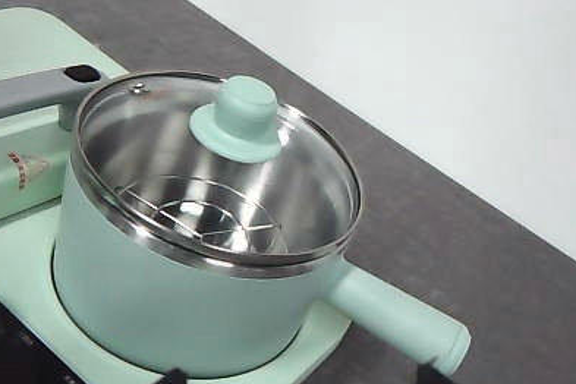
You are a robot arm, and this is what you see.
Query: A slot cut to match the width of the lid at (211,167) is used for the mint-green knob. Is the slot too wide or too narrow for it?
A. too wide B. too narrow
Result: A. too wide
Query: Held at the same distance in front of a wrist camera, which would block less of the view, the mint-green knob or the lid?
A. the mint-green knob B. the lid
Result: A. the mint-green knob
